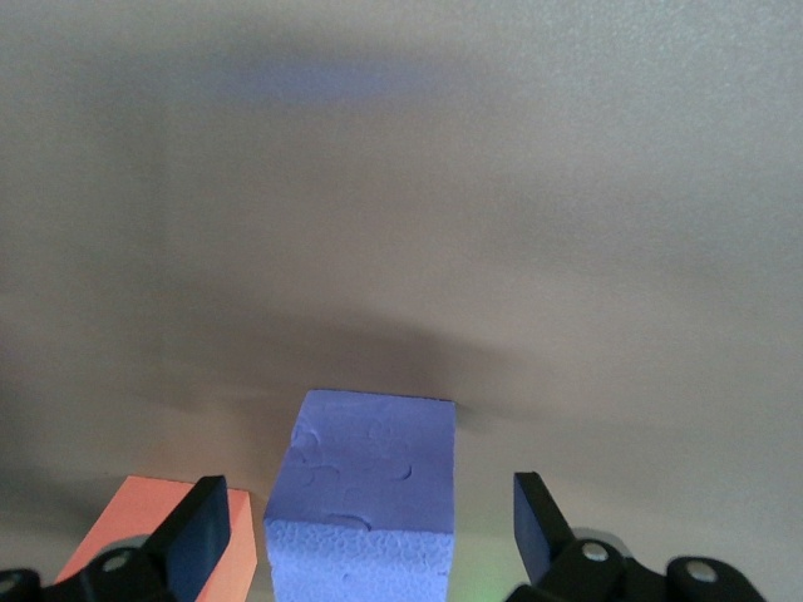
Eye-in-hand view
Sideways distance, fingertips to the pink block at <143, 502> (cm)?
10.8 centimeters left.
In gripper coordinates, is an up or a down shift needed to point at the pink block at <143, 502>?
Down.
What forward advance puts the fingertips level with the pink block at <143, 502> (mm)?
53 millimeters.
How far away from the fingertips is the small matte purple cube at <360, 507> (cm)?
2.0 centimeters.
